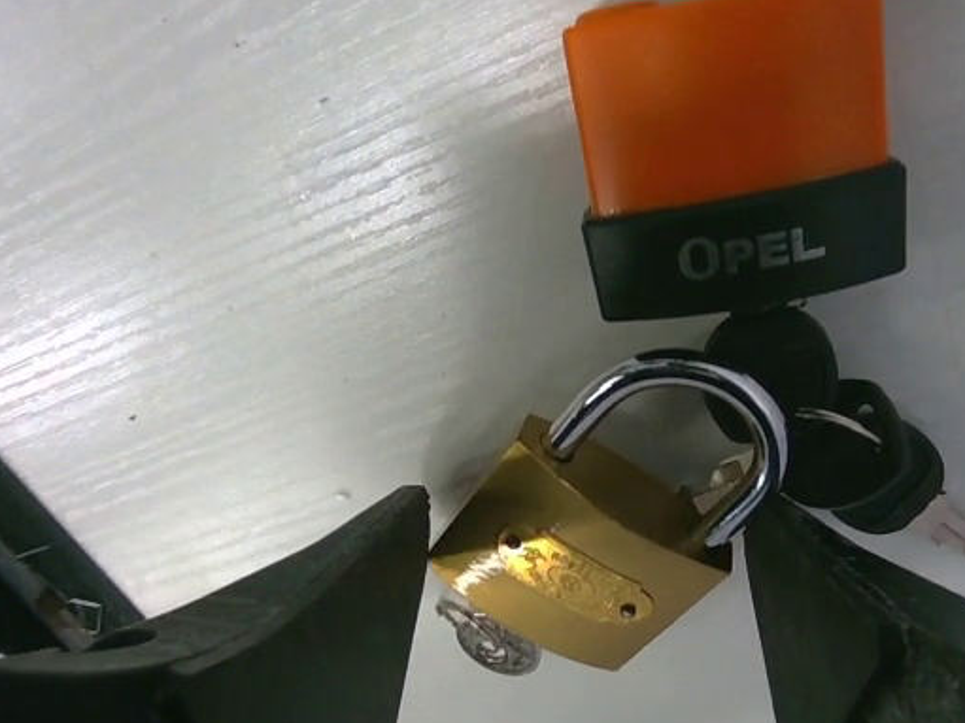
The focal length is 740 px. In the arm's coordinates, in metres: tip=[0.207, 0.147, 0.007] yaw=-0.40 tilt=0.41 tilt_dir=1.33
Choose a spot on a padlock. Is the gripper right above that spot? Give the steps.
Padlock: pixel (573, 548)
Going straight down, the gripper lands at: (587, 502)
Error right in the picture ~ -0.002 m
Error up in the picture ~ 0.001 m
Picture right, in the arm's axes = (cos(yaw), sin(yaw)) = (cos(-0.40), sin(-0.40)) = (0.921, -0.389)
Picture up, in the arm's axes = (-sin(yaw), cos(yaw)) = (0.389, 0.921)
Move = error right * picture right + error up * picture up = -0.002 * (0.921, -0.389) + 0.001 * (0.389, 0.921) = (-0.001, 0.002) m
New position = tip + move = (0.207, 0.147) + (-0.001, 0.002) = (0.206, 0.149) m
Length of the move = sqrt((-0.001)**2 + 0.002**2) = 0.002 m
Lined up (within 0.02 m)? 0.002 < 0.02, so yes
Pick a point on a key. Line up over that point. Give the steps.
Key: pixel (913, 504)
Going straight down, the gripper lands at: (587, 502)
Error right in the picture ~ 0.063 m
Error up in the picture ~ 0.004 m
Picture right, in the arm's axes = (cos(yaw), sin(yaw)) = (cos(-0.40), sin(-0.40)) = (0.921, -0.389)
Picture up, in the arm's axes = (-sin(yaw), cos(yaw)) = (0.389, 0.921)
Move = error right * picture right + error up * picture up = 0.063 * (0.921, -0.389) + 0.004 * (0.389, 0.921) = (0.060, -0.021) m
New position = tip + move = (0.207, 0.147) + (0.060, -0.021) = (0.267, 0.126) m
Length of the move = sqrt(0.060**2 + (-0.021)**2) = 0.064 m
Lined up before the move (within 0.02 m)? 0.064 >= 0.02, so no
